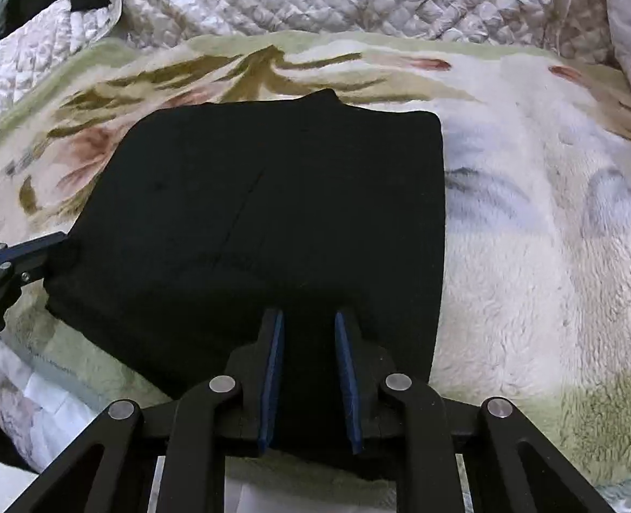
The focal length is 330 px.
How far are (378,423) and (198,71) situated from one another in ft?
1.480

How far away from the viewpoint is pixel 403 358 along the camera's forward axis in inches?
4.64

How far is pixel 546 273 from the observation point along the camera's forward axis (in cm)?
14.2

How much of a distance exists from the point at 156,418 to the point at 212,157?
0.488 feet

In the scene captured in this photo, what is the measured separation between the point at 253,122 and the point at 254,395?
0.567 ft

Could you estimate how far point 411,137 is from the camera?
0.184m

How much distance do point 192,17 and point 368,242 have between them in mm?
536

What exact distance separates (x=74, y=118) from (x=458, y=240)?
0.434 meters

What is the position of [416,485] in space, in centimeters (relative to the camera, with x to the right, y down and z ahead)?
(1.9, 4.3, 4.9)

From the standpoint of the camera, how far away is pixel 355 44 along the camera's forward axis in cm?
32.9

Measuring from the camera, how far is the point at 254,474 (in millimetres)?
115

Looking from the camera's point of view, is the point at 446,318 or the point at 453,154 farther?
the point at 453,154

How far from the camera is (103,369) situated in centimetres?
14.0

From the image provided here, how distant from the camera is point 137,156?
0.186 metres

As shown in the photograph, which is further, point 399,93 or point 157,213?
point 399,93

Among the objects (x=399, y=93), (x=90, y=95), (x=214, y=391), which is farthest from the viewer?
(x=90, y=95)

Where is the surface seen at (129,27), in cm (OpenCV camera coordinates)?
(-36.4, -44.2, 46.3)

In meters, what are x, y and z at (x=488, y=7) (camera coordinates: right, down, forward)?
(0.244, -0.337, 0.318)

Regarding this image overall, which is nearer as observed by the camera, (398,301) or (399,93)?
(398,301)

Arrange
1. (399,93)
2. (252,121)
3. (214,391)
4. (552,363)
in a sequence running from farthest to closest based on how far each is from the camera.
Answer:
(399,93)
(252,121)
(552,363)
(214,391)

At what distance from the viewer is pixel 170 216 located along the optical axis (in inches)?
6.23

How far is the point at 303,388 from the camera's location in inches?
4.55
